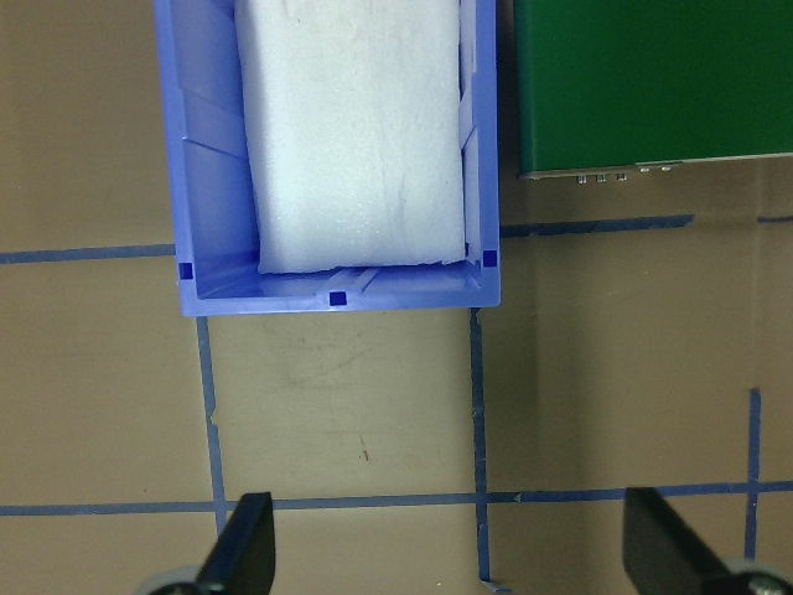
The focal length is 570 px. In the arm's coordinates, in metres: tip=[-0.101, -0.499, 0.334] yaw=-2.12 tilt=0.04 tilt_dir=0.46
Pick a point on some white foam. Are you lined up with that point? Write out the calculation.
White foam: pixel (351, 89)
Going straight down, the gripper lands at: (430, 329)
Gap right in the image ≈ -0.058 m
Gap up in the image ≈ 0.192 m
Image right, in the arm's axes = (cos(yaw), sin(yaw)) = (cos(-2.12), sin(-2.12)) = (-0.522, -0.853)
Image up, in the arm's axes = (-sin(yaw), cos(yaw)) = (0.853, -0.522)
Move = gap right * image right + gap up * image up = -0.058 * (-0.522, -0.853) + 0.192 * (0.853, -0.522) = (0.194, -0.051) m
Goal = tip + move = (-0.101, -0.499) + (0.194, -0.051) = (0.093, -0.550) m
Length of the move = sqrt(0.194^2 + (-0.051)^2) = 0.201 m
Lined up (within 0.02 m)? 0.201 >= 0.02, so no
